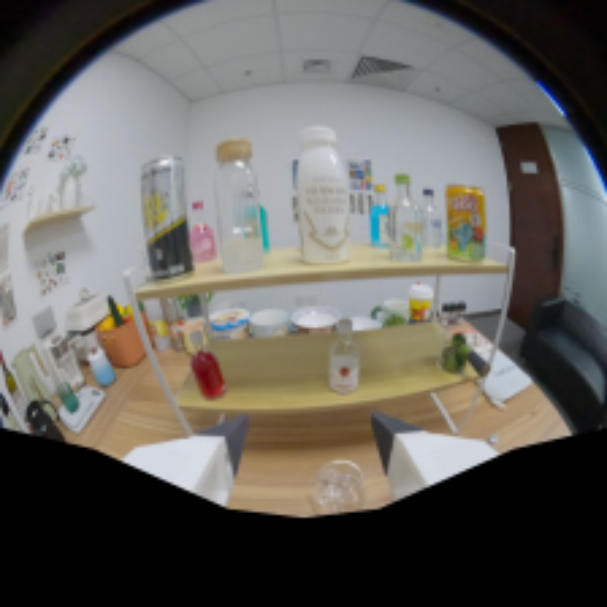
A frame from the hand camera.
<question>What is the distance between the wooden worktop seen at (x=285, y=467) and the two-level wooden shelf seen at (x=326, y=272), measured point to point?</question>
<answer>33.8 cm</answer>
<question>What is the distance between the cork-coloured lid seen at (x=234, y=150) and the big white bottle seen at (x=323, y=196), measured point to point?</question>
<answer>10.5 cm</answer>
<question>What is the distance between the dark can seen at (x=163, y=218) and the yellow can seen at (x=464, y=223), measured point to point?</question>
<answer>33.3 cm</answer>
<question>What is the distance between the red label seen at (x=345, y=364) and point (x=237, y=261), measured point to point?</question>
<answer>17.2 cm</answer>
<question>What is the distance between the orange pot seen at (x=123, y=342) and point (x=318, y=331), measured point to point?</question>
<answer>62.5 cm</answer>
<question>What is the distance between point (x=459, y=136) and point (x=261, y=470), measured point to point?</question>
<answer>302.4 cm</answer>
